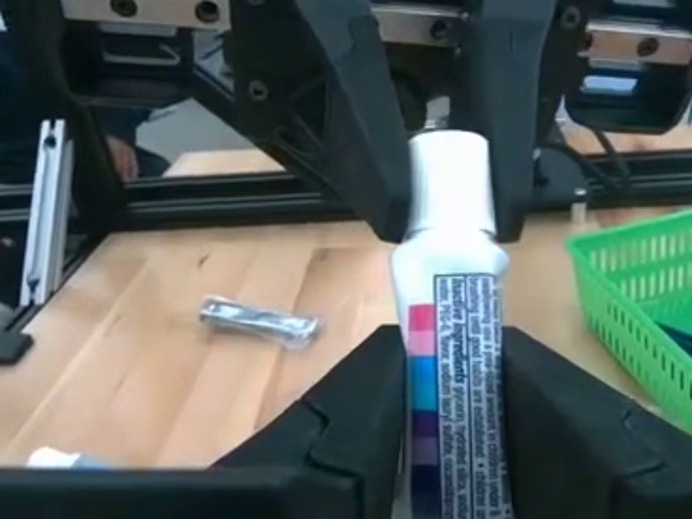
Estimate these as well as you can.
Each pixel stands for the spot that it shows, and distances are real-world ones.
Determine the distance from the spot at pixel <429, 487> to the spot at pixel <345, 213>. Roughly is fine. About 18 inches apart.
What's the z-distance of the spot at pixel <345, 213> from the camera? Roughly is fine. Its depth is about 21 inches.
Distance from camera to the spot at pixel <219, 303> minus distance to the spot at pixel <429, 487>: what is it? Roughly is fine. Something like 13 inches.
Based on this photo, what's the distance between the spot at pixel <219, 303> and the spot at pixel <410, 25>? Roughly is fine. Just about 12 inches.
The spot at pixel <632, 38> and the spot at pixel <78, 512>: which of them is farther from the lens? The spot at pixel <632, 38>.
Is it the case that the spot at pixel <559, 205> lies farther from the camera than the spot at pixel <410, 25>? True or false? True
